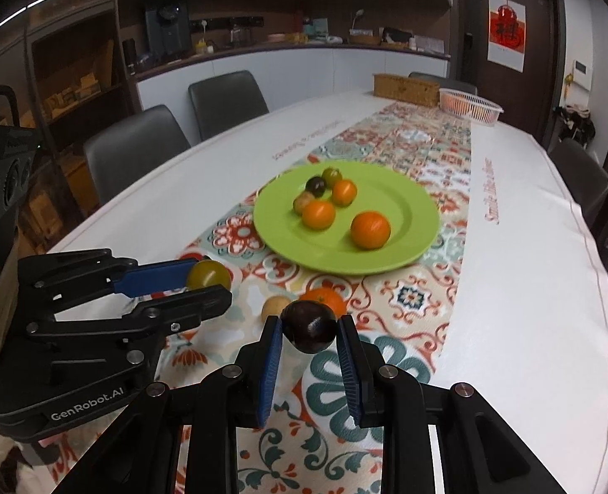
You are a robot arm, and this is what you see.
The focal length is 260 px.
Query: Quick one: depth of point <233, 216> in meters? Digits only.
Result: 0.331
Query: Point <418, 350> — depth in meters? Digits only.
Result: 0.183
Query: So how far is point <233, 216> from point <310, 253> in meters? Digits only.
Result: 0.138
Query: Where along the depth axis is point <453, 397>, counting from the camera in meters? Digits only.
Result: 0.060
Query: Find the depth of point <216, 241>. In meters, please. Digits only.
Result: 0.297
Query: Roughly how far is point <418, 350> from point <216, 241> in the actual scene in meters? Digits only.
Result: 0.245
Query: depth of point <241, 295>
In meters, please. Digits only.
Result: 0.237
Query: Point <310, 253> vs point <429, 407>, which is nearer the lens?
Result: point <429, 407>
